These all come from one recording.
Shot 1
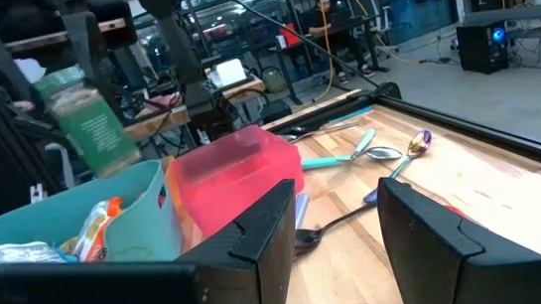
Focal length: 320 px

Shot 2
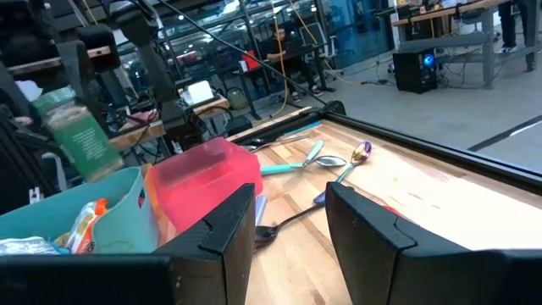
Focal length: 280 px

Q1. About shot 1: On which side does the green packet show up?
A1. left

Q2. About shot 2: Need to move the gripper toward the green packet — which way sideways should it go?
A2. left

